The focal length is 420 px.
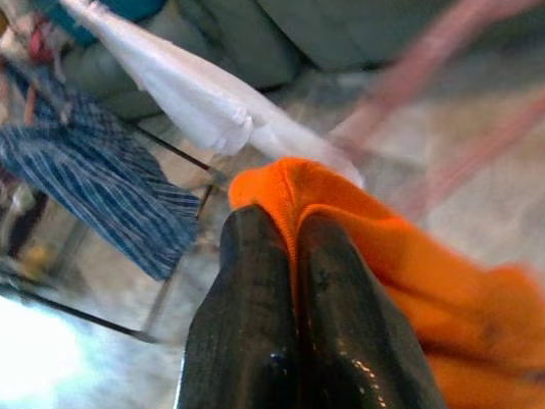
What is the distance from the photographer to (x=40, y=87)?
64.2 centimetres

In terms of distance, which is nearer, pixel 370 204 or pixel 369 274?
pixel 369 274

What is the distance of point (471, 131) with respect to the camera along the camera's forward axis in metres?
0.914

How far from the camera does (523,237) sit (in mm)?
788

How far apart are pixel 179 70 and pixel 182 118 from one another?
0.071m

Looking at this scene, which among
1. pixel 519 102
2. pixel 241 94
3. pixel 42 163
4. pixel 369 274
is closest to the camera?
pixel 369 274

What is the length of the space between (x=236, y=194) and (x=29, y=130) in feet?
1.882

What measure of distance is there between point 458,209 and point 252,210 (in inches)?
34.10

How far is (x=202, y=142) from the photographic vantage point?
0.664 metres

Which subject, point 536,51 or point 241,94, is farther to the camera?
point 536,51

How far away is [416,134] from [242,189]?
0.972 metres

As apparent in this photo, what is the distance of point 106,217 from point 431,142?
0.723 metres

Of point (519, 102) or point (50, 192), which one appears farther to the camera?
point (519, 102)

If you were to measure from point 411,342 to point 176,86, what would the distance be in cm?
58.9

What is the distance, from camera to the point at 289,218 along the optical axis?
3.29 inches

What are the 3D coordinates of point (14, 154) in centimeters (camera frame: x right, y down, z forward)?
(-33.9, -6.6, 52.4)

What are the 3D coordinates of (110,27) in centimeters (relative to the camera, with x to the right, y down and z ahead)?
(-22.3, -24.5, 55.4)

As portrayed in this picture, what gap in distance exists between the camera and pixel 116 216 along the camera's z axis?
23.70 inches

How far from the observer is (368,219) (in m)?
0.107

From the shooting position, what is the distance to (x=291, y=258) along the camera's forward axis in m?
0.076

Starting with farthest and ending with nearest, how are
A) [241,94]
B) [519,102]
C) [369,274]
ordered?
[519,102] → [241,94] → [369,274]

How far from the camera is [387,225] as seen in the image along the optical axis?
0.109 meters

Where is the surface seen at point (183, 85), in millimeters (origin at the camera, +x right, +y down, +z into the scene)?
(-132, -176, 598)
